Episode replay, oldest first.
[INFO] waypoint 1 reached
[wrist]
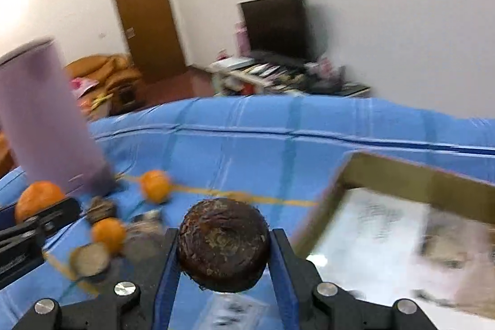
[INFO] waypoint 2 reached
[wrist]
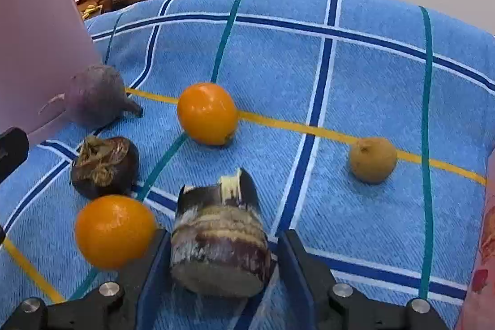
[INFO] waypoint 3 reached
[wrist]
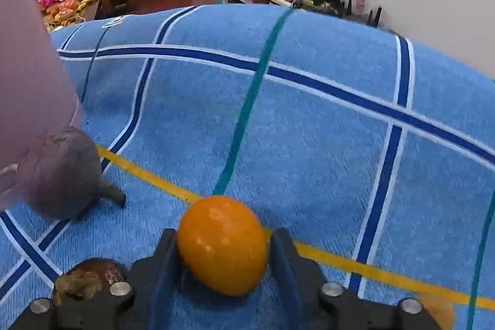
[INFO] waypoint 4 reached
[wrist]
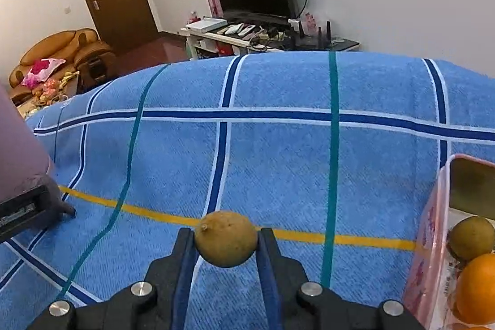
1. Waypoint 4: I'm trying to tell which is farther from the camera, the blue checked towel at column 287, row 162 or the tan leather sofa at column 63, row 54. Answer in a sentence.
I'd go with the tan leather sofa.
